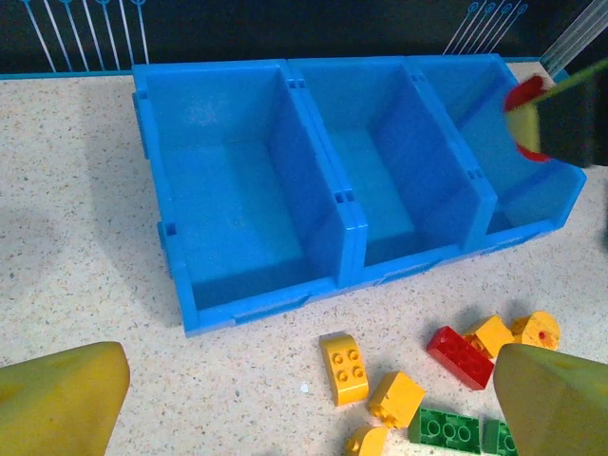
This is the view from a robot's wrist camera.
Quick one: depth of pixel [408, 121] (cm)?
44.1 centimetres.
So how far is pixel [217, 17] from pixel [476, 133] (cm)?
They're about 38.8 centimetres apart.
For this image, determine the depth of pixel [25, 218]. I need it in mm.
I'd estimate 361 millimetres.
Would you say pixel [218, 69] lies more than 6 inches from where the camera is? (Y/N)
Y.
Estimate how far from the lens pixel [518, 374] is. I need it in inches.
3.3 inches from the camera.
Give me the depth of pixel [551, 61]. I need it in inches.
29.6 inches.
